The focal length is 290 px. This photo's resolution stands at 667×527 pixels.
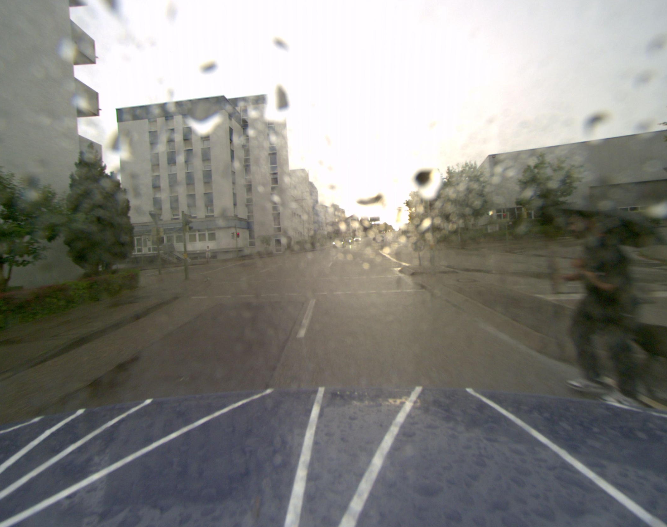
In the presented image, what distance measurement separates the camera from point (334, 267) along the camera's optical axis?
16726mm

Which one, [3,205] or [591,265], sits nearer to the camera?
[591,265]

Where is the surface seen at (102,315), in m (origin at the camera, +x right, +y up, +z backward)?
(-5.59, -1.24, -6.85)

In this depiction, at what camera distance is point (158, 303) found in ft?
26.2

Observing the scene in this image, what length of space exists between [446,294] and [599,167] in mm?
46306

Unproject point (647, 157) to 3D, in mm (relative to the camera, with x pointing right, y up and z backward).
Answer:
(39433, 13423, -36969)

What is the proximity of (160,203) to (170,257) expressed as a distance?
23.0ft

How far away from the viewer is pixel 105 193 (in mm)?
9570

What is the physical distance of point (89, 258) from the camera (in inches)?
358

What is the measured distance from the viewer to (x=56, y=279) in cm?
1095

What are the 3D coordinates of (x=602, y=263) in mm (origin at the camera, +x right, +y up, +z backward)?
(2353, 4, -2626)

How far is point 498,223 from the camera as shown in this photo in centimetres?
3843

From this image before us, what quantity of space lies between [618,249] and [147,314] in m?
8.01

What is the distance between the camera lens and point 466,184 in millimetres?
36233

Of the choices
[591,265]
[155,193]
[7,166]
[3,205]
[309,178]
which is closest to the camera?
[591,265]

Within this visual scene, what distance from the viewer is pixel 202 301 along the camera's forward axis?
338 inches

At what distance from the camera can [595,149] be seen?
38.3 m

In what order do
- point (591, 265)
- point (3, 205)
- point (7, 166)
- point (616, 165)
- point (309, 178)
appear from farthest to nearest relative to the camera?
point (309, 178), point (616, 165), point (7, 166), point (3, 205), point (591, 265)

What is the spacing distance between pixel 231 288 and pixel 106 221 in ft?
15.8

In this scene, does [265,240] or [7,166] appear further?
[265,240]

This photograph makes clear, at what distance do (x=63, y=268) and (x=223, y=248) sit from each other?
23.6 m

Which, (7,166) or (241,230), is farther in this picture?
(241,230)

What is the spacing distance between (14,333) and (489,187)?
50.2m
